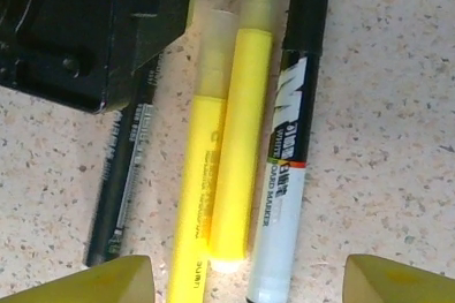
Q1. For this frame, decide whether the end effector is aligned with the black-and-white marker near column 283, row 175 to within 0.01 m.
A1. No

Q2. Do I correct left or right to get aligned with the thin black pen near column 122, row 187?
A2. Left

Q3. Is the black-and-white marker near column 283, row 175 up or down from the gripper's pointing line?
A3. Down

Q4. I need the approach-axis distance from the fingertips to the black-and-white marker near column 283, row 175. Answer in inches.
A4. Approximately 3.0 in

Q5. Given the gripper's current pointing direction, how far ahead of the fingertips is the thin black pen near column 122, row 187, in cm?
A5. Approximately 9.2 cm

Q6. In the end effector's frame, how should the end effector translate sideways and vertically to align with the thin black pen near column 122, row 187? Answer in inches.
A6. Left 2.1 in; down 1.7 in

